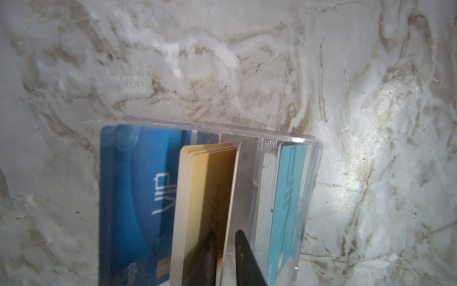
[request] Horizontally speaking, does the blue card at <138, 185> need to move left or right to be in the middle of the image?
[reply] right
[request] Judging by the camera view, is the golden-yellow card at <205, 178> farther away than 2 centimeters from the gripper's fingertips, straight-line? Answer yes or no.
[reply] yes
